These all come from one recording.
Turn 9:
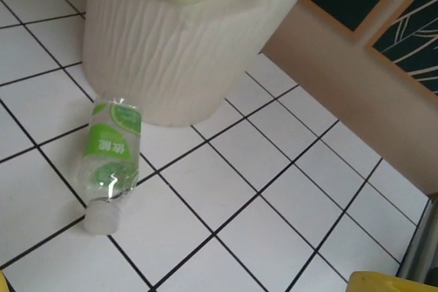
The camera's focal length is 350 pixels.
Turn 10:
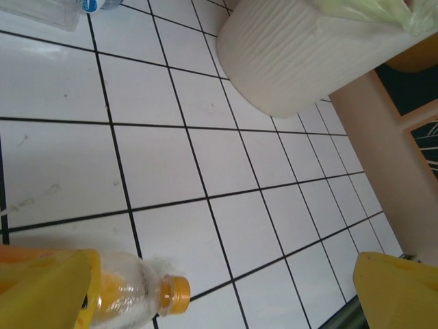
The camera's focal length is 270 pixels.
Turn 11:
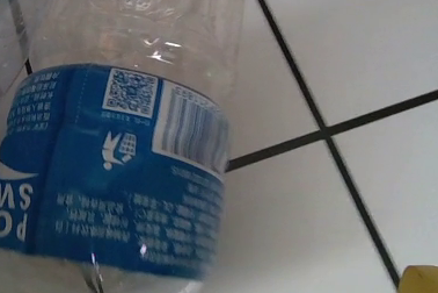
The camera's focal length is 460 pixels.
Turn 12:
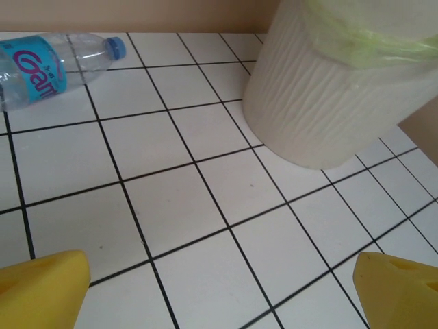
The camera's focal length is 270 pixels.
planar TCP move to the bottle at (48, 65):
left: 19.8 centimetres and up: 3.9 centimetres
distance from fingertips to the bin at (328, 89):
28.0 centimetres
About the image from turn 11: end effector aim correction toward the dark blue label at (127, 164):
left: 1.3 centimetres and up: 1.7 centimetres
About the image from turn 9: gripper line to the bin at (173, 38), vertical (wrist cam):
up: 2.9 centimetres
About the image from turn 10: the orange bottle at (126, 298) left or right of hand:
left
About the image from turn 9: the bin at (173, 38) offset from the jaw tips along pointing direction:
30.2 centimetres
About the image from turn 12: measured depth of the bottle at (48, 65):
30.9 centimetres
